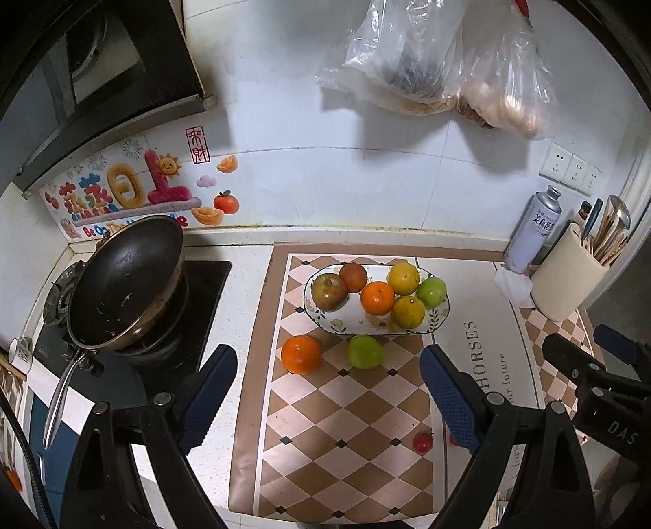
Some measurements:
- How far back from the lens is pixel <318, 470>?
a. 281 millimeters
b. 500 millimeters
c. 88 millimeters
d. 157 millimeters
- a
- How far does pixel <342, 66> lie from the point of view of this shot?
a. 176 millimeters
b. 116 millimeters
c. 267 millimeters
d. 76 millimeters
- c
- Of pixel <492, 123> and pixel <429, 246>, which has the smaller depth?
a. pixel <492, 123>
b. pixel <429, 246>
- a
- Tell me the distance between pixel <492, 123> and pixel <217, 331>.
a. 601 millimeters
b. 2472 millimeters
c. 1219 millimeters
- a
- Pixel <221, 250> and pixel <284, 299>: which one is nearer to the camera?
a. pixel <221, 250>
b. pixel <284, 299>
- b
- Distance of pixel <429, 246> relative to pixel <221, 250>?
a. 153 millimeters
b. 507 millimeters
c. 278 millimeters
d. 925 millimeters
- b
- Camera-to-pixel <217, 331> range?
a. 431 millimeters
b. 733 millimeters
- a
